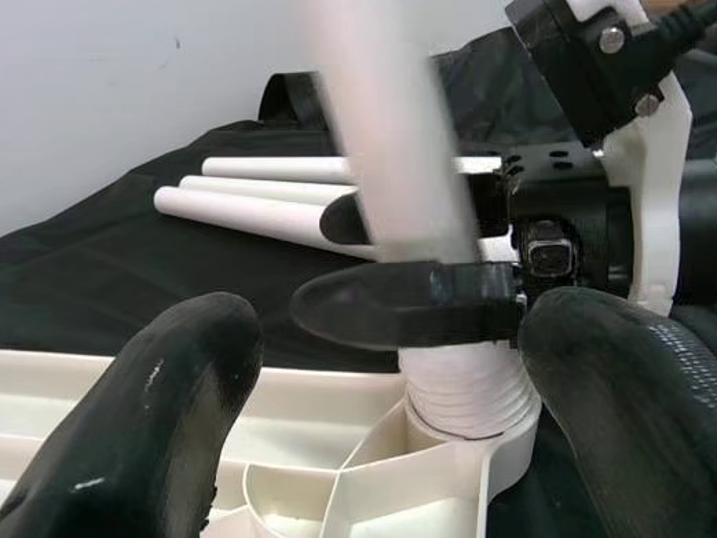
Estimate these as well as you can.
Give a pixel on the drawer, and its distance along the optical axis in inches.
I can't tell, because I don't see any drawer.
Tell me how far into the scene the surface at (599, 343) sits, measured from the camera. Use inches.
3.1in
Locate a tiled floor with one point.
I can't find the tiled floor in this picture.
At which pixel can you see a corner socket, and how far away, in inches?
(511, 456), 8.7in
